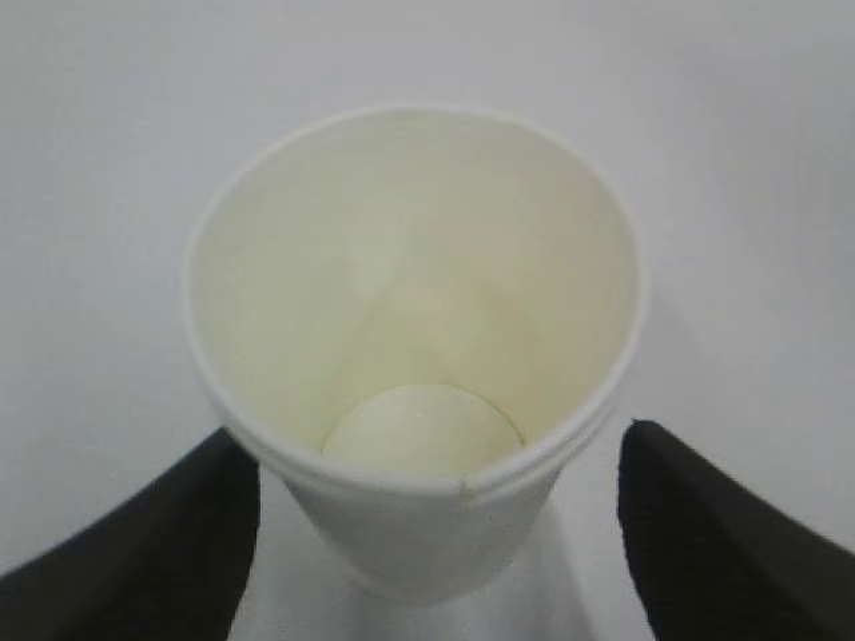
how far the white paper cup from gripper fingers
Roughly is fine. 0.06 m, roughly.
